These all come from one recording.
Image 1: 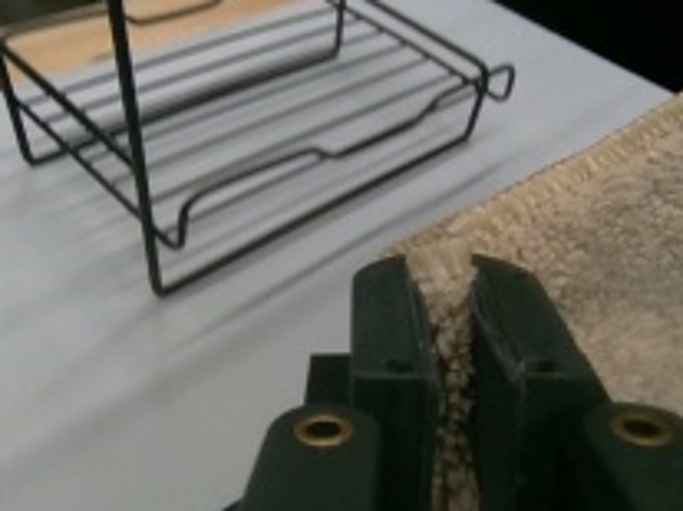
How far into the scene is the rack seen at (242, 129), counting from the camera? 0.371 m
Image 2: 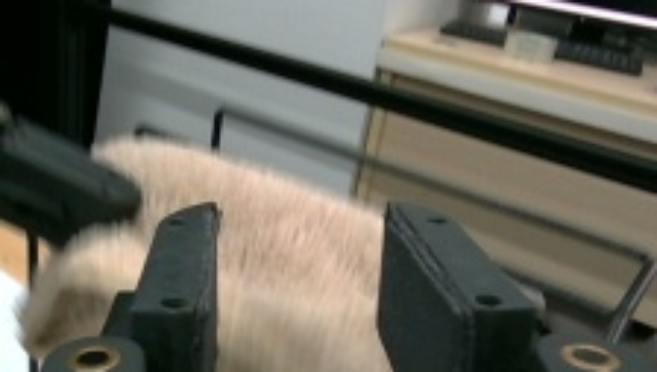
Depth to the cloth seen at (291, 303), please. 0.161 m
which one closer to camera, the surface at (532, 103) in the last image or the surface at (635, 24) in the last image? the surface at (532, 103) in the last image
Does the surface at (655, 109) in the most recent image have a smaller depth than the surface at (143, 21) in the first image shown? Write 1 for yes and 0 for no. 0
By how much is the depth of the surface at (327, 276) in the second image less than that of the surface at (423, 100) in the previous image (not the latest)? 0.244 m
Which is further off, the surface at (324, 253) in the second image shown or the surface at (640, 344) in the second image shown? the surface at (640, 344) in the second image shown
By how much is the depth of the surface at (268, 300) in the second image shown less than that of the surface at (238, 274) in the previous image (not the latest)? 0.135 m
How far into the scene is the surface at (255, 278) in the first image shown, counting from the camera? 0.295 m
